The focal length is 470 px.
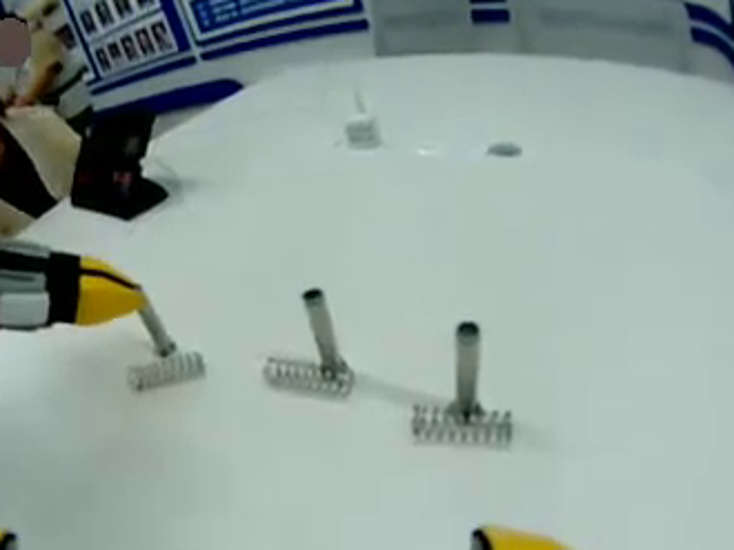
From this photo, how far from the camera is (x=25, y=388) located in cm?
29.5

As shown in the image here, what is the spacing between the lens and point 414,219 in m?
0.402

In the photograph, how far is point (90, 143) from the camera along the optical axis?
1.982 feet

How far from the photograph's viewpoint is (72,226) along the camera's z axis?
57.1 cm

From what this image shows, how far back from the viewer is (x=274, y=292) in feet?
1.139

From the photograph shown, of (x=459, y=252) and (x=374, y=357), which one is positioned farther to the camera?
(x=459, y=252)

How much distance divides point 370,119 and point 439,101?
0.208 metres

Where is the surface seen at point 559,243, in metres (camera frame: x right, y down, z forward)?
(0.152, -0.026, 0.344)

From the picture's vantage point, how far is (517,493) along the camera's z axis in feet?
0.634

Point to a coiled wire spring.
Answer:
(165,364)

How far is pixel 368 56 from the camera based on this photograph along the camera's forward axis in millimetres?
2255

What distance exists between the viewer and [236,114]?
859 mm

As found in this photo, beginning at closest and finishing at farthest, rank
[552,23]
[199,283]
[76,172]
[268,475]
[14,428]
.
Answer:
[268,475] < [14,428] < [199,283] < [76,172] < [552,23]

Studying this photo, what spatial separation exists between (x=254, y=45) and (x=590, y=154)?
8.143 feet

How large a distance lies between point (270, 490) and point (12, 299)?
175 mm

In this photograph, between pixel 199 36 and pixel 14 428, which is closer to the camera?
pixel 14 428

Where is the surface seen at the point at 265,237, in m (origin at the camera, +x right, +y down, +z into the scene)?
(-0.092, -0.035, 0.422)

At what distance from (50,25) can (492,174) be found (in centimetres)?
412.4
